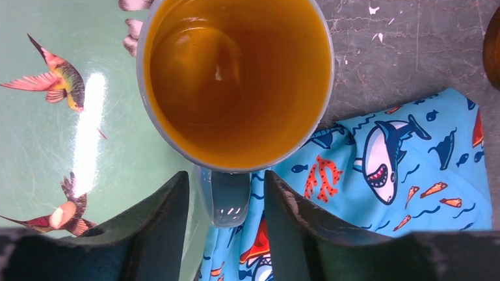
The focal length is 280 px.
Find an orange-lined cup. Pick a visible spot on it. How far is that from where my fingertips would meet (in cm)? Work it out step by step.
Where the fingertips would meet: pixel (224, 178), depth ≈ 14.9 cm
Orange-lined cup: pixel (240, 129), depth ≈ 16.5 cm
Forward = object depth − fingertip depth = 16.5 − 14.9 = 1.6 cm
Right of the fingertips ≈ 0.9 cm
Down from the fingertips ≈ -2.7 cm
Distance = √(forward² + right² + down²) = √(1.6² + 0.9² + (-2.7)²) = 3.3 cm
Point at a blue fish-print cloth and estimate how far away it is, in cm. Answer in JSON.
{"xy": [387, 169], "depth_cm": 22.8}
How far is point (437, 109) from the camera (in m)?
0.252
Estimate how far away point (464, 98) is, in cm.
26.4
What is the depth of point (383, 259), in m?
0.040
